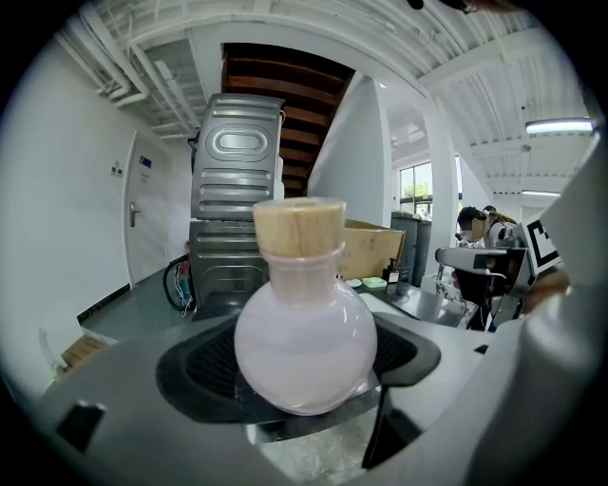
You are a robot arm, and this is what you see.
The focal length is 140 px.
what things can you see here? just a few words round bottle, staircase, door, metal panels, cardboard box, chair
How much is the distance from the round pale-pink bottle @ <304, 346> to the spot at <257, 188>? Around 835 mm.
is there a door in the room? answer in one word yes
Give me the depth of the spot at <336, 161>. It's roughly 1635 mm from the lens.
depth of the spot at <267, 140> 733 mm or so.
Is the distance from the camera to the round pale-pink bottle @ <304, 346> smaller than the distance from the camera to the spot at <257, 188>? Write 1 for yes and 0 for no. 1
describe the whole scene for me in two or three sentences a round, pale pink bottle with a wooden top is right in front of the camera, with grey and black gripper parts around it. behind it is a white-walled room with stacked grey metal panels, the underside of a wooden staircase and a closed door on the left. on the right there's a work area with a chair, a window and ceiling lights.
